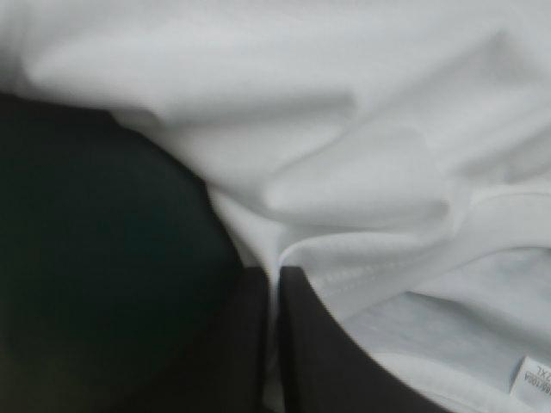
[INFO] point (319,179) or point (467,310) farther away: point (467,310)
[INFO] point (436,330)–point (467,310) distance: 1.3 cm
[INFO] estimated depth of point (378,194): 12.9 cm
[INFO] depth of point (436,330): 15.1 cm
[INFO] point (371,329) depth: 14.5 cm
